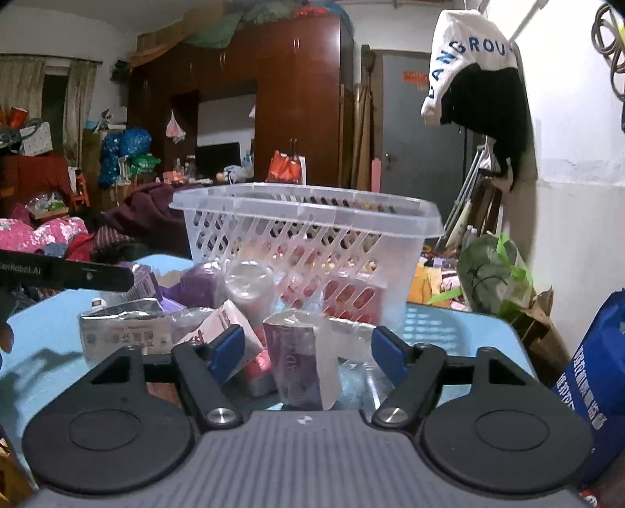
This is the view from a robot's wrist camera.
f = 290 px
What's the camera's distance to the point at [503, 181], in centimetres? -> The point at [503, 181] sits about 105.9cm away.
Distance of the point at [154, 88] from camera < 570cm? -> Yes
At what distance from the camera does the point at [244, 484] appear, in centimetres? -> Depth: 3.9cm.
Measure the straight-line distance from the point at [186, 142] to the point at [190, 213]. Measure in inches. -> Estimated: 128.3in.
